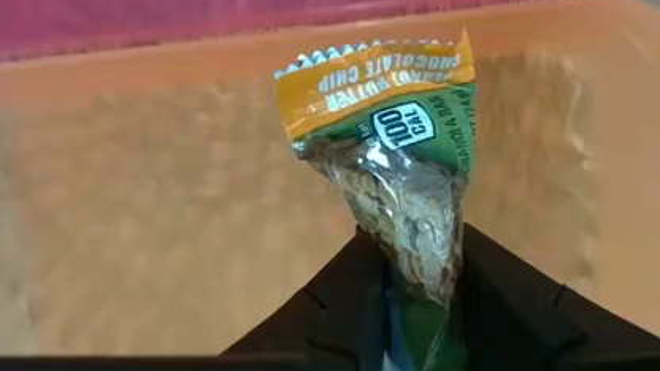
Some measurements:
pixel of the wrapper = <414, 232>
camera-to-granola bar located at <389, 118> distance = 88 mm
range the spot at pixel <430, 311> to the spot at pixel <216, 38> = 145 mm
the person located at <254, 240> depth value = not in frame
